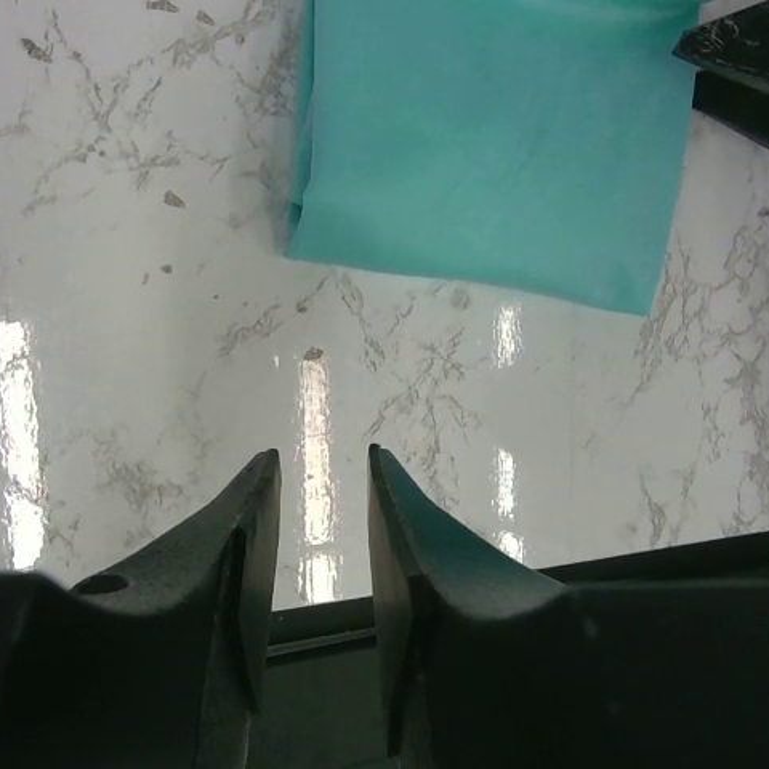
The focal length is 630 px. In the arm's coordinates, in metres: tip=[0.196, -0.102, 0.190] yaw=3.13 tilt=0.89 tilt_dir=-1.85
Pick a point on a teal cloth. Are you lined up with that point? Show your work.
Teal cloth: at (487, 140)
Going straight down, the gripper lands at: (215, 413)
Gap right in the image ~ 0.136 m
Gap up in the image ~ 0.142 m
Image right, in the arm's axes = (cos(yaw), sin(yaw)) = (cos(3.13), sin(3.13)) = (-1.000, 0.012)
Image up, in the arm's axes = (-sin(yaw), cos(yaw)) = (-0.012, -1.000)
Move = gap right * image right + gap up * image up = 0.136 * (-1.000, 0.012) + 0.142 * (-0.012, -1.000) = (-0.138, -0.140) m
New position = tip + move = (0.196, -0.102) + (-0.138, -0.140) = (0.058, -0.242) m
Distance to move = sqrt((-0.138)**2 + (-0.140)**2) = 0.197 m
Lined up (within 0.02 m)? 0.197 >= 0.02, so no
